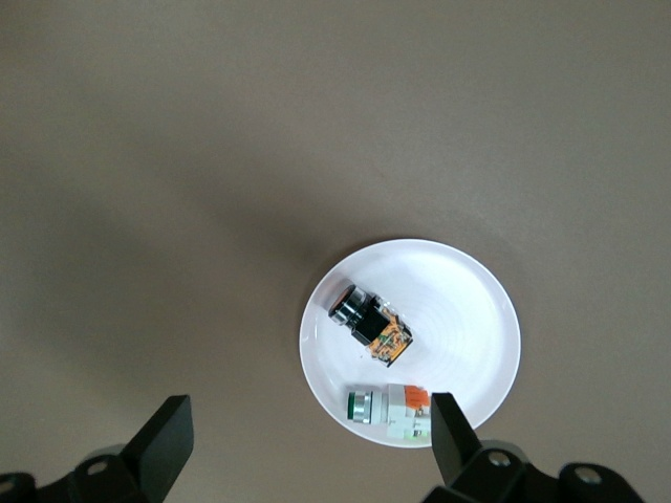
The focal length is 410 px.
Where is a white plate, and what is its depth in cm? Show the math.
Position in the image: (457, 311)
Opposite edges: (309, 382), (509, 301)
Size in the image = √((509 - 309)² + (382 - 301)²) = 216 px
Real size ≈ 18.4 cm
Depth = focal length × real size / size in the image = 410 × 18.4 / 216 = 34.9 cm
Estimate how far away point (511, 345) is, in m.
0.339
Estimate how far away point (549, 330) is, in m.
0.343
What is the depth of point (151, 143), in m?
0.355
